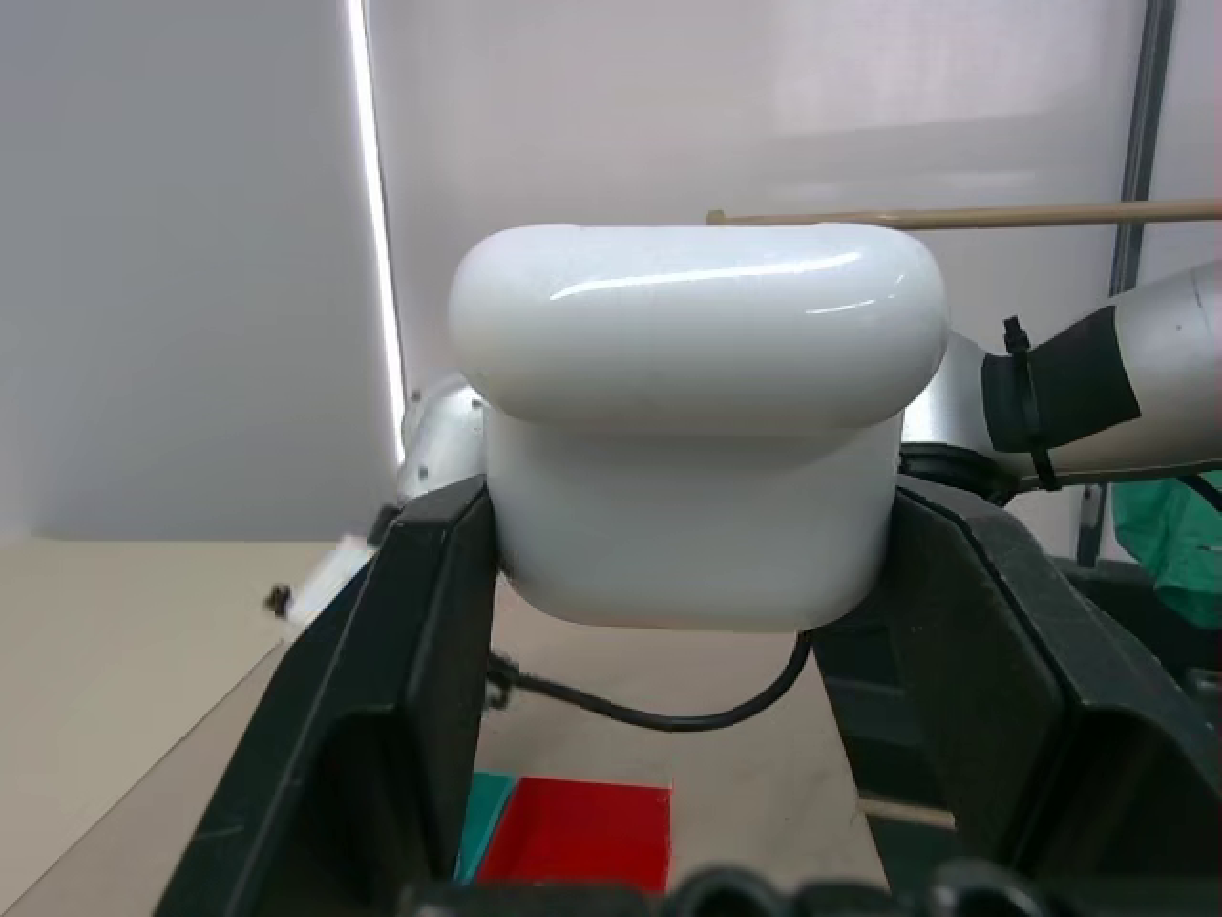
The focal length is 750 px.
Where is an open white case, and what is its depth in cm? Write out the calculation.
Pixel: (695, 449)
Edges: (485, 428), (900, 428)
Apparent size = 900 - 485 = 415 px
Actual size: about 4.8 cm
Distance = focal length * actual size / apparent size = 750 * 4.8 / 415 = 8.7 cm
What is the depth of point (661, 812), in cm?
32.4
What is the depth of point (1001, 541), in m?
0.07
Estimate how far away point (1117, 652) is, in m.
0.06
